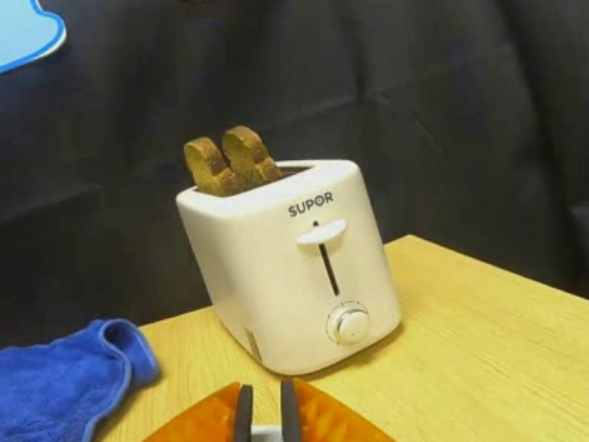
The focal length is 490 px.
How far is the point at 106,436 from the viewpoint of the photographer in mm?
303

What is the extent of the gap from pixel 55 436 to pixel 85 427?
1.03 inches

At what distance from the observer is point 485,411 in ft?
0.766

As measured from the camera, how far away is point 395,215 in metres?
0.623

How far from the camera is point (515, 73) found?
1.563ft

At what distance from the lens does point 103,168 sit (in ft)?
1.612

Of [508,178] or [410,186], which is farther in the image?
[410,186]

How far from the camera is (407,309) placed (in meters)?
0.398

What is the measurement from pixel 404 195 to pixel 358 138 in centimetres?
10.5

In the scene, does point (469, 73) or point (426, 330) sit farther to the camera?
point (469, 73)

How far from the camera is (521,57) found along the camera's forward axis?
1.521 ft

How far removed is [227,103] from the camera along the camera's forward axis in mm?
545

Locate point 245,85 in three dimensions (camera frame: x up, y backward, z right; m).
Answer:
(0.187, -0.552, -0.058)

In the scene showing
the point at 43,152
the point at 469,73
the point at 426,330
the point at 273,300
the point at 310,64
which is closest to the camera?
the point at 273,300

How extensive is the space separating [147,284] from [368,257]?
301mm

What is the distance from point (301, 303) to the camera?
320 millimetres

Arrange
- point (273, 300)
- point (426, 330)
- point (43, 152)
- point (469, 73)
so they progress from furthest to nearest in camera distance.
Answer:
point (469, 73) > point (43, 152) > point (426, 330) > point (273, 300)

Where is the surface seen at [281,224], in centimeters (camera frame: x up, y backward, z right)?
(-0.3, -30.8, -0.9)

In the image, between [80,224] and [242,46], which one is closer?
[80,224]

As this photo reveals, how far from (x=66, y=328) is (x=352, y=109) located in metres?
0.480

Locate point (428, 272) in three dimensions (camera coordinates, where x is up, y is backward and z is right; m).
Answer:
(-0.060, -0.464, 0.135)

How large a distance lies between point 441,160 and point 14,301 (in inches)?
22.06

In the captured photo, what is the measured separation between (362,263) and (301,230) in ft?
0.181
